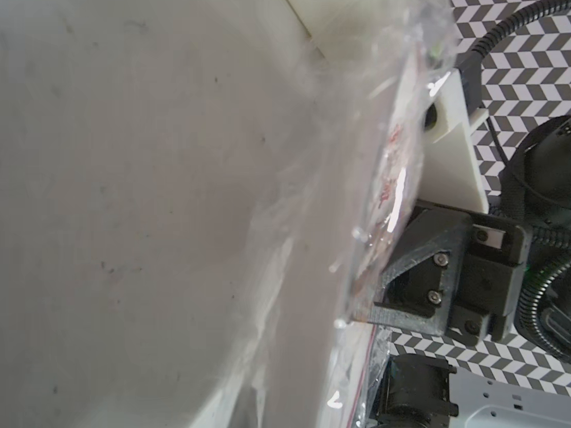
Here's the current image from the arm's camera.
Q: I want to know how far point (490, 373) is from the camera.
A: 75.5 cm.
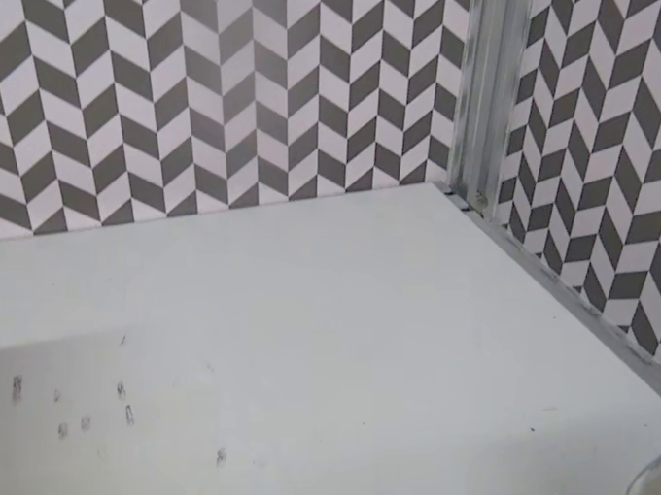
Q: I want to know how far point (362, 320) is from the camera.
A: 41.0 cm.
